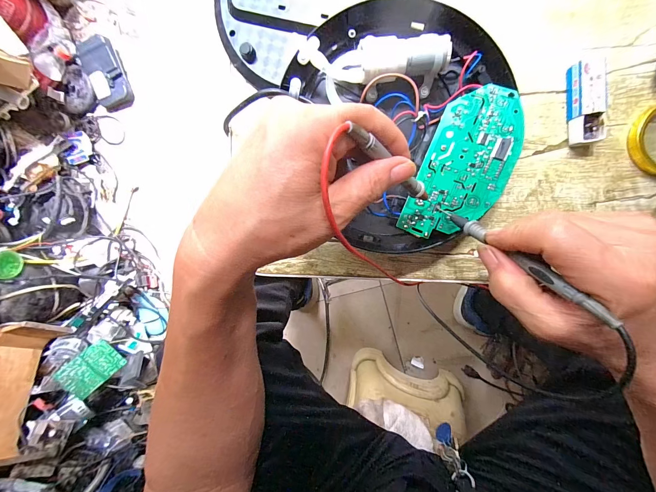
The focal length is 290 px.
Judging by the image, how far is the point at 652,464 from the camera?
24.1 cm

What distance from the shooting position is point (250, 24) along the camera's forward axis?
314mm

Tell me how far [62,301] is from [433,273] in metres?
0.973

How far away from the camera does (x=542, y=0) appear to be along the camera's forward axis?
0.919 feet

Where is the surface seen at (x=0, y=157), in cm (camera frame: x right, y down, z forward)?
(-82.9, -22.5, 73.7)

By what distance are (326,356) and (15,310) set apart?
0.798 m

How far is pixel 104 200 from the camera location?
34.15 inches

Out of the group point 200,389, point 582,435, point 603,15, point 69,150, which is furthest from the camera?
point 69,150

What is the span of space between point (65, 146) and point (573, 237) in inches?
44.29

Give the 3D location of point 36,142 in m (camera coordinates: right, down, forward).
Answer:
(-0.809, -0.288, 0.808)

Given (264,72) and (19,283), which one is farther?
(19,283)

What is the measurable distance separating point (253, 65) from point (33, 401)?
94.9 centimetres

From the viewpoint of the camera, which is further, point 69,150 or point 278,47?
point 69,150

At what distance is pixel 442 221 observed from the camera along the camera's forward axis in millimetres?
272

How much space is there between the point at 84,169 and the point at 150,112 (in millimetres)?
253

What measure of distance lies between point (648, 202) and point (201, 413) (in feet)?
1.438

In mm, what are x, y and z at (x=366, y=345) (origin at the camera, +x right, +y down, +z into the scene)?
(107, 277, 812)

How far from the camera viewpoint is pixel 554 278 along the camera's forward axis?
0.180m

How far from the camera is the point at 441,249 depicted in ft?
1.016

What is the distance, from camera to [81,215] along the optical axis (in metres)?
0.817

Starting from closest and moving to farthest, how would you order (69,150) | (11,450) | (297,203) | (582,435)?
(297,203), (582,435), (11,450), (69,150)

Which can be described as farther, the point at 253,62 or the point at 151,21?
the point at 151,21

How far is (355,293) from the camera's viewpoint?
0.806 m
